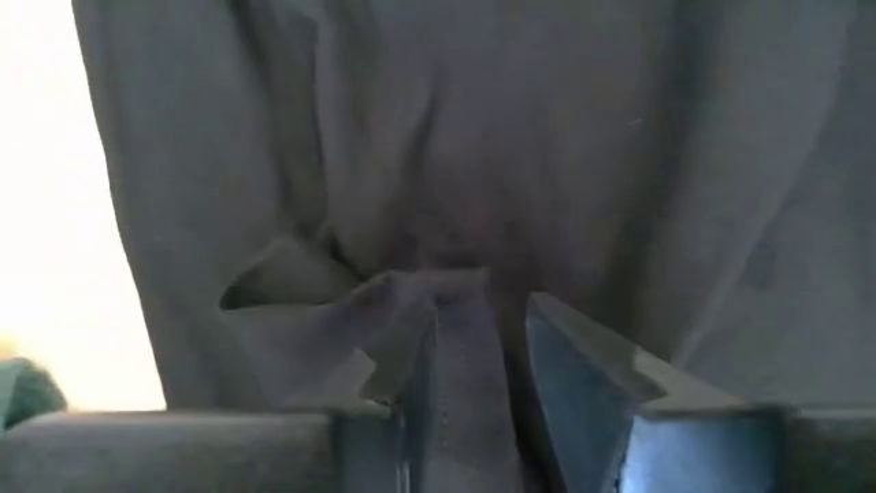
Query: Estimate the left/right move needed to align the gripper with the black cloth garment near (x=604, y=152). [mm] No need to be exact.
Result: Right: 38 millimetres
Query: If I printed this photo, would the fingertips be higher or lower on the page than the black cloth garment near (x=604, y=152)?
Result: Lower
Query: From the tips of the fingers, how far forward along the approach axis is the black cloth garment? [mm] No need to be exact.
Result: 37 millimetres
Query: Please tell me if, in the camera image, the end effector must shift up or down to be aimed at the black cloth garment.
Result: Up
